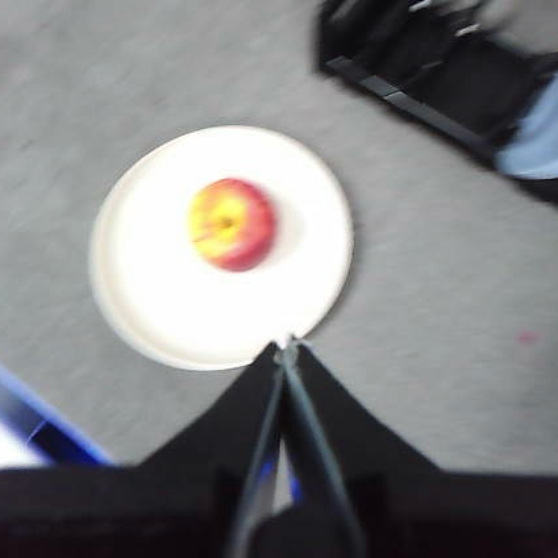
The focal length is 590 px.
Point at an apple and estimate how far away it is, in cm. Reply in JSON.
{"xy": [230, 215], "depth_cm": 43.7}
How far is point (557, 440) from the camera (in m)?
0.432
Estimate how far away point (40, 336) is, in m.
0.468
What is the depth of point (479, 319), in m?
0.464
